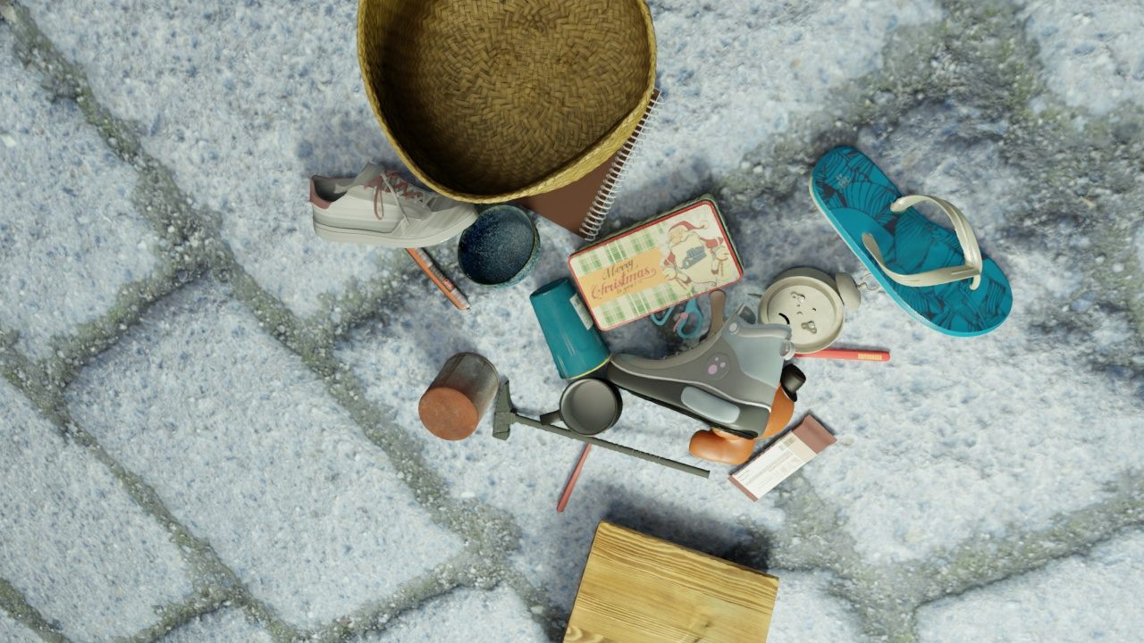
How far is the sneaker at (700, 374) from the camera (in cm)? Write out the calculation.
Edge pixels: (610, 359), (767, 424)
Real size parallel to the image plane ~ 21.7 cm
Apparent size = sqrt((767 - 610)**2 + (424 - 359)**2) = 170 px
Focal length ~ 820 px
Distance from the camera = focal length * real size / apparent size = 820 * 21.7 / 170 = 104.7 cm
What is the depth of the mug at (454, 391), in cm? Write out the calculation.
Edge pixels: (486, 358), (434, 435)
Real size parallel to the image plane ~ 13.3 cm
Apparent size = sqrt((486 - 434)**2 + (435 - 358)**2) = 93 px
Distance from the camera = focal length * real size / apparent size = 820 * 13.3 / 93 = 117.3 cm
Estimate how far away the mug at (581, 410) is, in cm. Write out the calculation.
Edge pixels: (539, 416), (620, 415)
Real size parallel to the image plane ~ 11.1 cm
Apparent size = sqrt((620 - 539)**2 + (416 - 415)**2) = 81 px
Distance from the camera = focal length * real size / apparent size = 820 * 11.1 / 81 = 112.4 cm
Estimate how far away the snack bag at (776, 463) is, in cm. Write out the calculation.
Edge pixels: (741, 491), (824, 426)
Real size parallel to the image plane ~ 14.8 cm
Apparent size = sqrt((824 - 741)**2 + (491 - 426)**2) = 105 px
Distance from the camera = focal length * real size / apparent size = 820 * 14.8 / 105 = 115.6 cm
